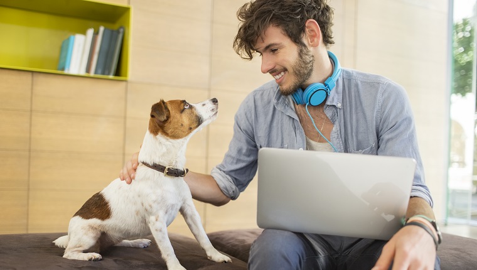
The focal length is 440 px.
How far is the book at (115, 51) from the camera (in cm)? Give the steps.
Edge pixels: (121, 26), (109, 75)
Actual size ≈ 38.8 cm
Size in the image = √((121 − 109)² + (75 − 26)²) = 50 px
Distance from the camera = focal length × actual size / size in the image = 440 × 38.8 / 50 = 341.4 cm
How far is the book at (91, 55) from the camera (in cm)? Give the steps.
Edge pixels: (96, 32), (87, 73)
Actual size ≈ 31.5 cm
Size in the image = √((96 − 87)² + (73 − 32)²) = 42 px
Distance from the camera = focal length × actual size / size in the image = 440 × 31.5 / 42 = 330.0 cm
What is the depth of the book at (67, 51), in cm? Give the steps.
Edge pixels: (69, 36), (63, 71)
Actual size ≈ 26.5 cm
Size in the image = √((69 − 63)² + (71 − 36)²) = 36 px
Distance from the camera = focal length × actual size / size in the image = 440 × 26.5 / 36 = 323.9 cm
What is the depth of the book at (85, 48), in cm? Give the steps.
Edge pixels: (90, 28), (81, 74)
Actual size ≈ 35.0 cm
Size in the image = √((90 − 81)² + (74 − 28)²) = 47 px
Distance from the camera = focal length × actual size / size in the image = 440 × 35.0 / 47 = 327.7 cm
